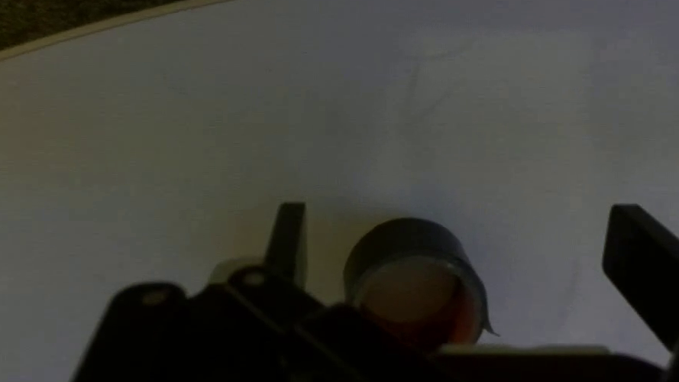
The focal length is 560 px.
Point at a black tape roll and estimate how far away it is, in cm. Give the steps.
Pixel: (405, 258)
Endpoints: (346, 296), (476, 273)
Size in pixels = √((476 - 346)² + (296 - 273)²) = 132 px
True size ≈ 4.4 cm
Depth = focal length × true size / size in pixels = 560 × 4.4 / 132 = 18.7 cm
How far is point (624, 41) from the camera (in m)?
0.192
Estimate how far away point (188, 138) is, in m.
0.193
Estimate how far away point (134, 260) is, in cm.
20.3
